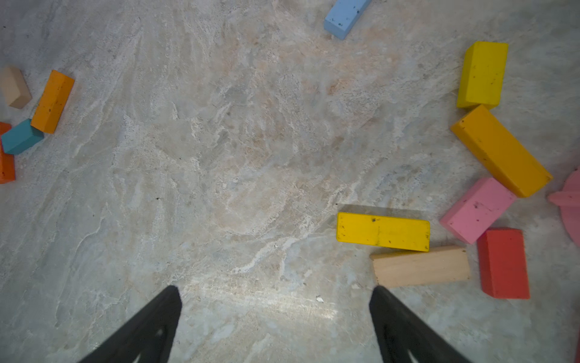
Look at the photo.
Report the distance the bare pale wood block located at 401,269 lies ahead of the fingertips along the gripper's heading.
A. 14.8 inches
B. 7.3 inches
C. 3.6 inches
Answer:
C
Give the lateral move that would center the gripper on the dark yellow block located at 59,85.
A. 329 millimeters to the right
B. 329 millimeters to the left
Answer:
B
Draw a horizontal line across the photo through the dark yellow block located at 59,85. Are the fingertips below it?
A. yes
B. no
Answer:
A
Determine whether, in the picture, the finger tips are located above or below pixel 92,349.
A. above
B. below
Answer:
A
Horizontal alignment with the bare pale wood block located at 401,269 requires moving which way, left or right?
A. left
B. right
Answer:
B
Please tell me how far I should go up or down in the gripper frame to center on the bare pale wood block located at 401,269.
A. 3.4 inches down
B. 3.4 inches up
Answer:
A
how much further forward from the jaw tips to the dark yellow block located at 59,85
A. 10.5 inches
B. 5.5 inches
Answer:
A
